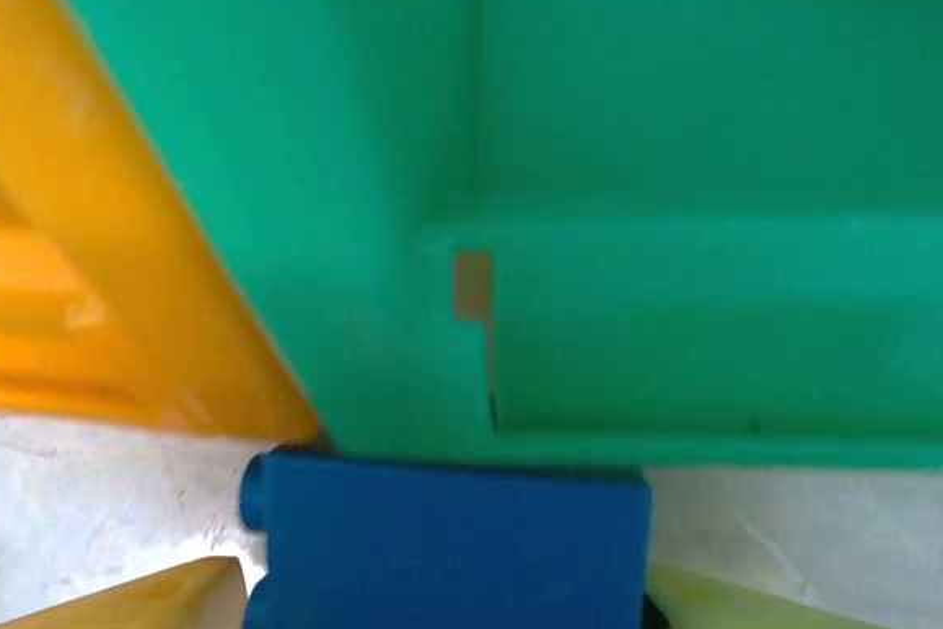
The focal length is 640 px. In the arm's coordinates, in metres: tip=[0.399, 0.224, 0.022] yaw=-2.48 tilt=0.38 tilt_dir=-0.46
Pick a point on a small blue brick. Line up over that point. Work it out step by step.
Small blue brick: at (434, 600)
Going straight down, the gripper lands at: (424, 590)
Gap right in the image ≈ 0.005 m
Gap up in the image ≈ 0.014 m
Image right, in the arm's axes = (cos(yaw), sin(yaw)) = (cos(-2.48), sin(-2.48)) = (-0.789, -0.614)
Image up, in the arm's axes = (-sin(yaw), cos(yaw)) = (0.614, -0.789)
Move = gap right · image right + gap up · image up = 0.005 · (-0.789, -0.614) + 0.014 · (0.614, -0.789) = (0.005, -0.014) m
Target = tip + move = (0.399, 0.224) + (0.005, -0.014) = (0.404, 0.210) m
Length of the move = √(0.005² + (-0.014)²) = 0.015 m
Lined up already (within 0.02 m)? 0.015 < 0.02, so yes
